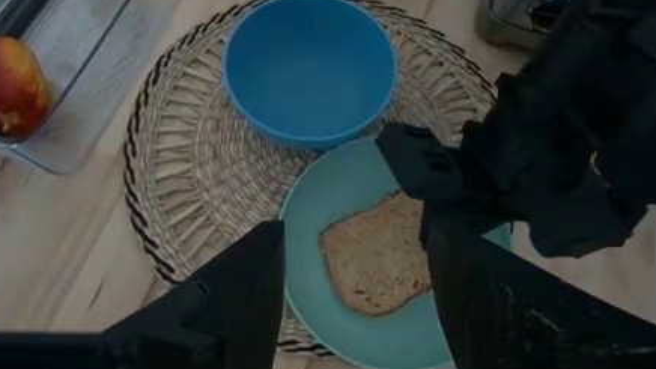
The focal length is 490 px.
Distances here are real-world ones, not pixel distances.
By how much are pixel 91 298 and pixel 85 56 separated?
24.5 centimetres

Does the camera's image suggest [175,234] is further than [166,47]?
No

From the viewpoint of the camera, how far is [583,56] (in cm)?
25.1

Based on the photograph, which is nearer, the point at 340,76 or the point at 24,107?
the point at 24,107

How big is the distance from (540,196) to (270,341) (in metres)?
0.250

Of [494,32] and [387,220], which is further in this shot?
[494,32]

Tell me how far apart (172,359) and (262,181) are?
16.19 inches

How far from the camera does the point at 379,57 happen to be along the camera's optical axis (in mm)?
446

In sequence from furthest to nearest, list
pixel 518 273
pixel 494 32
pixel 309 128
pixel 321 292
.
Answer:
pixel 494 32
pixel 309 128
pixel 321 292
pixel 518 273

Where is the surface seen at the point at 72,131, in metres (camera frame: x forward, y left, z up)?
(0.455, 0.242, 0.050)

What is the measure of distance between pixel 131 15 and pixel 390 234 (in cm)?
35.5

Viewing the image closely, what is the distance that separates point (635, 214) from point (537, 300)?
0.257 m

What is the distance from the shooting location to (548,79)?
0.273m

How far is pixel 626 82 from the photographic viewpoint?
231mm

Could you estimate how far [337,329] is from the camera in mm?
393

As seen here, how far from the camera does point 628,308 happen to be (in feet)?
1.479

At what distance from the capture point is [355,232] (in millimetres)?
430

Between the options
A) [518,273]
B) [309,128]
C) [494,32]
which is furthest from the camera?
[494,32]

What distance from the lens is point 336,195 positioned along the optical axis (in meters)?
0.439

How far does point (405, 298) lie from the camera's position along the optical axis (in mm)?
413

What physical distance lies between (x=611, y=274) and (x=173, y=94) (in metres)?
0.453

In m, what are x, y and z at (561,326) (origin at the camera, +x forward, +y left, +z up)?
(0.062, -0.030, -0.018)

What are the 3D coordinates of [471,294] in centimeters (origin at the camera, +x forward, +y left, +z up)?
(8.5, -2.5, -1.9)
